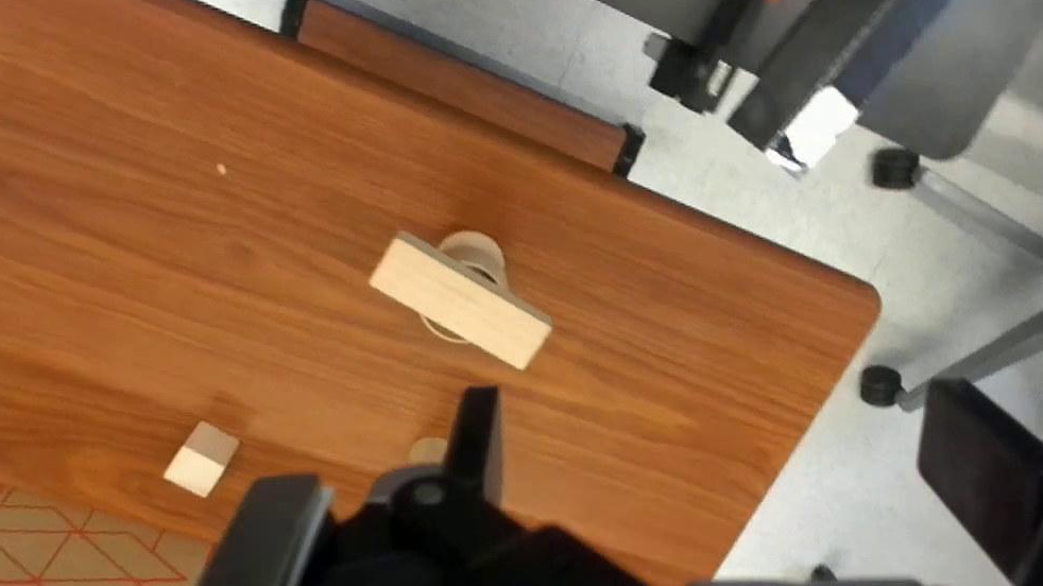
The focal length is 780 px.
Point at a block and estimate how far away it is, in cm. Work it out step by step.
Pixel: (460, 300)
Endpoints: (382, 256), (540, 347)
Size in pixels = √((540 − 382)² + (347 − 256)²) = 182 px
True size ≈ 9.0 cm
Depth = focal length × true size / size in pixels = 780 × 9.0 / 182 = 38.6 cm
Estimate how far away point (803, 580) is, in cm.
159.0
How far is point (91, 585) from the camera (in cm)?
50.2
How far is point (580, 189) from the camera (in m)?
0.456
